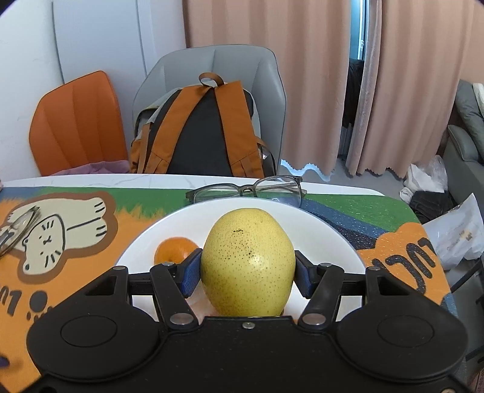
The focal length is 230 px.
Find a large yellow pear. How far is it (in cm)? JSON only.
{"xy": [247, 267], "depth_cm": 9.6}
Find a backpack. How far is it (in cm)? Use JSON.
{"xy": [199, 130], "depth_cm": 50.3}
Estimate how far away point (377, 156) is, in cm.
140.3
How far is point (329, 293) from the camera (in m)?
0.071
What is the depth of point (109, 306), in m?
0.053
